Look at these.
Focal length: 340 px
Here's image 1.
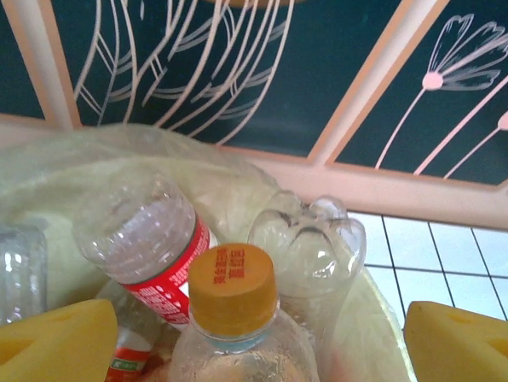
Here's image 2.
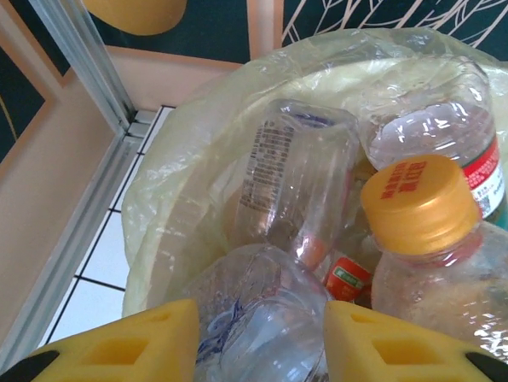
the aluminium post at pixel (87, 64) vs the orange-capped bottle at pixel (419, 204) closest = the orange-capped bottle
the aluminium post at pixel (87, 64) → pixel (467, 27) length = 0.470 m
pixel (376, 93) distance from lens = 0.185 m
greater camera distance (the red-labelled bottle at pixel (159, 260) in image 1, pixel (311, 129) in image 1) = pixel (311, 129) in image 1
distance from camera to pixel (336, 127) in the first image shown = 0.443 m
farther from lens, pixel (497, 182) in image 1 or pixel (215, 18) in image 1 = pixel (497, 182) in image 1
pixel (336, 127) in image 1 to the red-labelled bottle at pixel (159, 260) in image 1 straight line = 0.331 m
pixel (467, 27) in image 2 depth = 0.340 m
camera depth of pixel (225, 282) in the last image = 0.148 m
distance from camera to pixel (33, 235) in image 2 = 0.449 m
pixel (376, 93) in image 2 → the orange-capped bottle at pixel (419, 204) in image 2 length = 0.088 m
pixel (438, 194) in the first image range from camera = 0.586 m
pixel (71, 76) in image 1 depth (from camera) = 0.368 m
